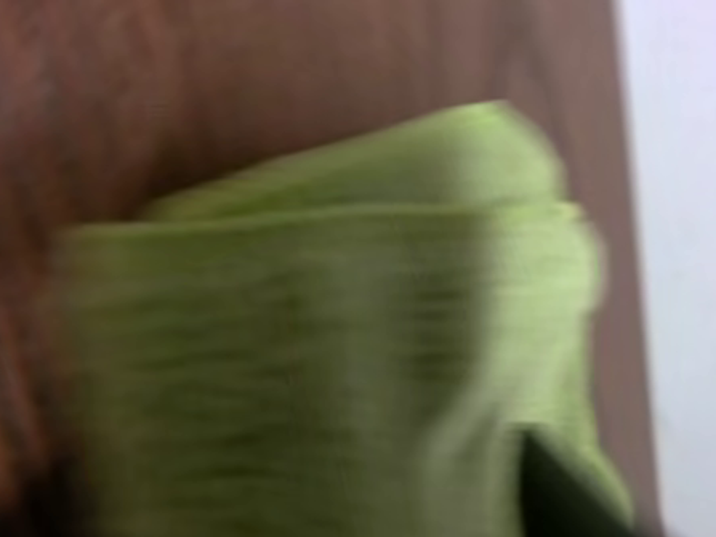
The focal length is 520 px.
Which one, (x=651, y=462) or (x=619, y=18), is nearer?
(x=619, y=18)

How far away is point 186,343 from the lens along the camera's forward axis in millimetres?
73

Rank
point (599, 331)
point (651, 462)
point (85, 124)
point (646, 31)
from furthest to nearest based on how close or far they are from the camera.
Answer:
point (651, 462)
point (646, 31)
point (599, 331)
point (85, 124)

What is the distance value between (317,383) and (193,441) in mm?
19

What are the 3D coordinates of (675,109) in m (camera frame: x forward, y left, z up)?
(0.228, -0.146, 0.073)

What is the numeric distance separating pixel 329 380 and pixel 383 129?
57mm

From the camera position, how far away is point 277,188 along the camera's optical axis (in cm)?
8.5

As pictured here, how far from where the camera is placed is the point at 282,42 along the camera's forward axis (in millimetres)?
89

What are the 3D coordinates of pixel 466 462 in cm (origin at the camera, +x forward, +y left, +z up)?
(6.9, -1.5, -2.6)

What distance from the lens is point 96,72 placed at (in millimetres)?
69

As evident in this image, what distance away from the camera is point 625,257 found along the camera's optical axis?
0.216 m

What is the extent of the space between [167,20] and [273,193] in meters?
0.029

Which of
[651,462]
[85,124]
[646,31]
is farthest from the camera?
[651,462]

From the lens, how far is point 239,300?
0.246ft

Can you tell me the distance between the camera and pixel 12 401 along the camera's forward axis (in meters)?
0.064

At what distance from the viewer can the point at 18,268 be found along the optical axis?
64 mm

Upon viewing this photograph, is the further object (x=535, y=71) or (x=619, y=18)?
(x=619, y=18)

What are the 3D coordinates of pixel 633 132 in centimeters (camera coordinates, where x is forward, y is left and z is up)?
(22.1, -12.2, 6.0)

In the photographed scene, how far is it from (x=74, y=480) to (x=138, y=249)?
3.1cm

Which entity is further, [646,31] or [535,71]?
[646,31]

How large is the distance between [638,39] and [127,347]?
246 millimetres

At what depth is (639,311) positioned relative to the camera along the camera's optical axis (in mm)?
233

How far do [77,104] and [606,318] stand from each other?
0.647 ft
